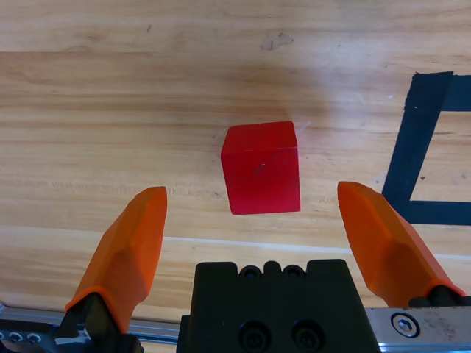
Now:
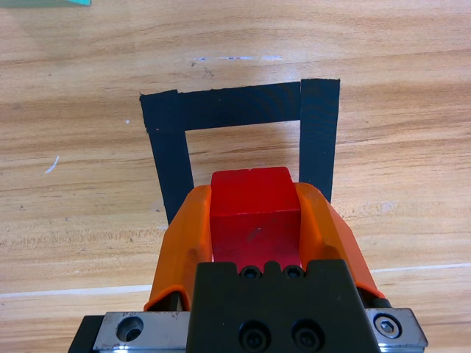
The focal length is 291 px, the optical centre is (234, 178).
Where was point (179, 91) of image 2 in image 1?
[454, 73]
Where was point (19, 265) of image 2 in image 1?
[224, 216]
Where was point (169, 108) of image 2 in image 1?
[436, 88]
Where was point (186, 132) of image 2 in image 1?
[441, 113]
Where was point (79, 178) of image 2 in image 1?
[319, 143]
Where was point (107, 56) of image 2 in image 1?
[402, 33]
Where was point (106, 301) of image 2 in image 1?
[286, 257]
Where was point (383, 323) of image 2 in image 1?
on the gripper
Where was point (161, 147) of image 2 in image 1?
[410, 124]
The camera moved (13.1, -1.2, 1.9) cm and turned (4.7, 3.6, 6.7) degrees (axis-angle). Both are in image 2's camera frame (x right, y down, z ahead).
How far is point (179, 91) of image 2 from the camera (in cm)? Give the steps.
Match in image 1: (454, 73)
Lens distortion: small
With the camera's turn undone = (454, 73) rotated by (-4.7, -3.6, -6.7) degrees = (410, 81)
Shift in x = 410 - 179 = 231 px
Pixels from centre = 410 - 234 = 176 px
Depth = (focal length × move right - pixels from centre × move ahead) / shift = (291 × 13.1 - 176 × 1.9) / 231 = (3812.1 - 334.4) / 231 = 3477.7 / 231 = 15.1 cm
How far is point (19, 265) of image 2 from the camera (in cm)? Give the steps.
Match in image 1: (224, 216)
Lens distortion: small
With the camera's turn undone = (224, 216) rotated by (-4.7, -3.6, -6.7) degrees = (211, 243)
Shift in x = 211 - 19 = 192 px
Pixels from centre = 211 - 234 = -23 px
Depth = (focal length × move right - pixels from centre × move ahead) / shift = (291 × 13.1 - (-23) × 1.9) / 192 = (3812.1 - (-43.7)) / 192 = 3855.8 / 192 = 20.1 cm
